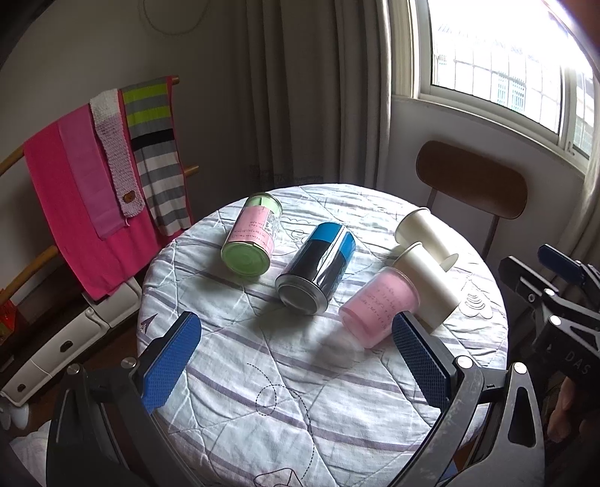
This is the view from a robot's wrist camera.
Q1. To keep the striped quilted cloth near [146, 102] in view, which half of the photo should you cover, the left or right?
A1. right

Q2. Plotting raw top-origin pixel (x, y) centers on a standard y-up chart, which point sits nearer the chart's top, the pink cup near [367, 315] or the white paper cup near [419, 225]?
A2. the pink cup

Q3. Is the white paper cup near [419, 225] closer to the image's right edge than to its left edge?
A3. yes

Q4. Would nudging the camera leftward bring the white paper cup near [419, 225] closer to the middle of the view?
A4. no

Q5. Measuring sideways from the striped quilted cloth near [146, 102], which edge of the frame, right or left, could a ruler reach in the shortest distance?
A5. left

